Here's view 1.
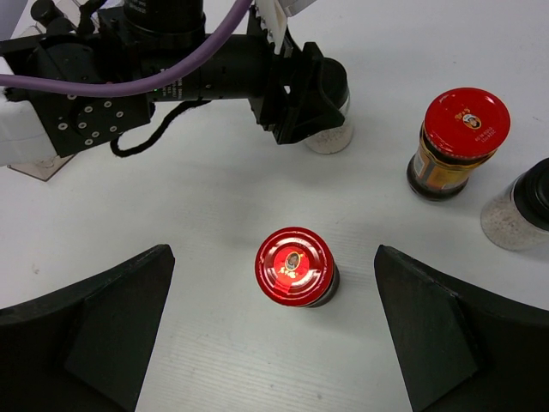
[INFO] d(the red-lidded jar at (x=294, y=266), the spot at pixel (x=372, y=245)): 15.6 cm.
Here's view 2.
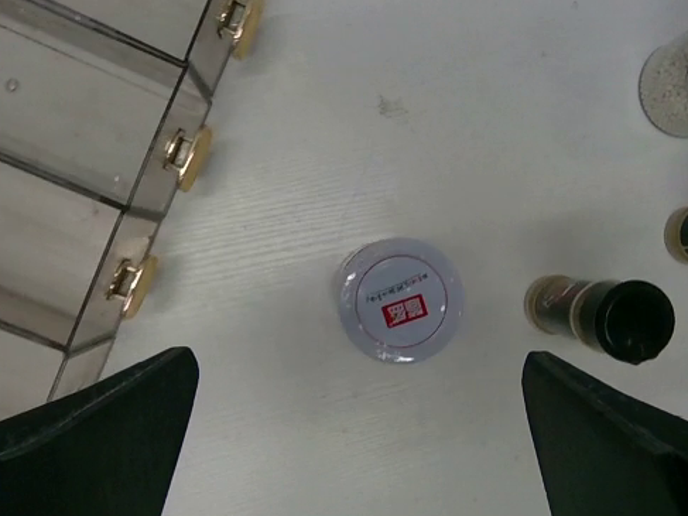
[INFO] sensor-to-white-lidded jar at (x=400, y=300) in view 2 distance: 26.0 cm.
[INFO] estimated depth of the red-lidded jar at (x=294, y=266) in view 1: 27.7 cm.
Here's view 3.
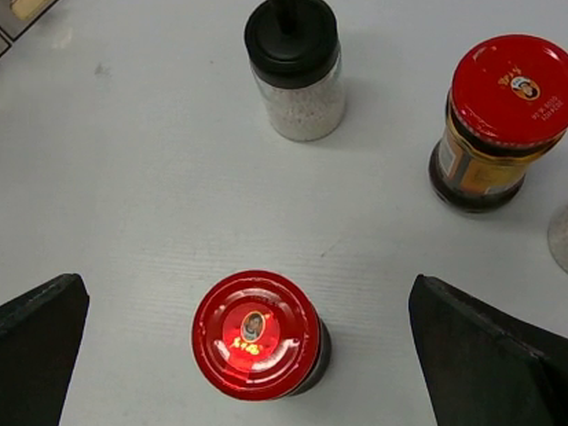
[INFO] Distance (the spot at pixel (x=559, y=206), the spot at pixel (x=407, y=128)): 12.3 cm.
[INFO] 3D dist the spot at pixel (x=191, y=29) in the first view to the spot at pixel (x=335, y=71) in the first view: 16.4 cm.
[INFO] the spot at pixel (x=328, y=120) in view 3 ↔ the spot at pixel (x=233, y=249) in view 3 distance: 12.5 cm.
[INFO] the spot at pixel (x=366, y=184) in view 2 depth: 35.5 cm.
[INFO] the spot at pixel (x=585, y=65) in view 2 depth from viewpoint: 36.1 cm.
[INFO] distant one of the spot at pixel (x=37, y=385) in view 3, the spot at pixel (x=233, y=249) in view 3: The spot at pixel (x=233, y=249) in view 3.
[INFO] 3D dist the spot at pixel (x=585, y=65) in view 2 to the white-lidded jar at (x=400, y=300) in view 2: 22.2 cm.
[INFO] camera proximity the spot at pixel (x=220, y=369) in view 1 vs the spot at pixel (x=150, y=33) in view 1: The spot at pixel (x=150, y=33) in view 1.
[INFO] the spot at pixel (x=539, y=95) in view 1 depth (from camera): 40.3 cm.
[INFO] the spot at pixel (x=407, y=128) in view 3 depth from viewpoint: 43.8 cm.
